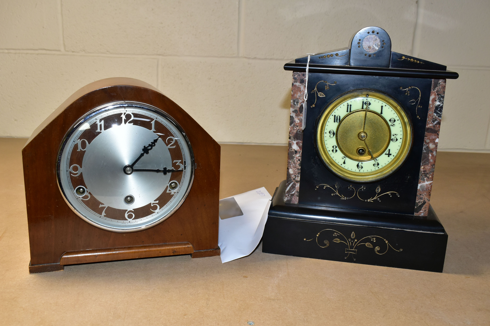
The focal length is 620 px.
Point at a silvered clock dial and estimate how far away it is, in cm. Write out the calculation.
Location: (125, 167)
Edge pixels: (58, 181), (192, 153)
Size in the image = √((192 − 58)² + (181 − 153)²) = 137 px
Physical size ≈ 17.8 cm
Distance from the camera = focal length × physical size ÷ size in the image = 620 × 17.8 ÷ 137 = 80.6 cm
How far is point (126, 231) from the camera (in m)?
0.82
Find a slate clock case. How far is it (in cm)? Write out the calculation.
Location: (362, 159)
Edge pixels: (351, 261), (374, 26)
Size in the image = √((374 − 351)² + (261 − 26)²) = 236 px
Physical size ≈ 33.2 cm
Distance from the camera = focal length × physical size ÷ size in the image = 620 × 33.2 ÷ 236 = 87.2 cm
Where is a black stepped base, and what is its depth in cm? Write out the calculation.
Location: (354, 236)
Edge pixels: (266, 224), (444, 246)
Size in the image = √((444 − 266)² + (246 − 224)²) = 179 px
Physical size ≈ 25.3 cm
Distance from the camera = focal length × physical size ÷ size in the image = 620 × 25.3 ÷ 179 = 87.6 cm
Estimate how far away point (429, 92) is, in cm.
84.2
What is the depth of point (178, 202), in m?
0.83
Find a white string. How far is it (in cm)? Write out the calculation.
Location: (306, 93)
Edge pixels: (303, 129), (309, 53)
Size in the image = √((309 − 303)² + (129 − 53)²) = 76 px
Physical size ≈ 10.7 cm
Distance from the camera = focal length × physical size ÷ size in the image = 620 × 10.7 ÷ 76 = 87.3 cm
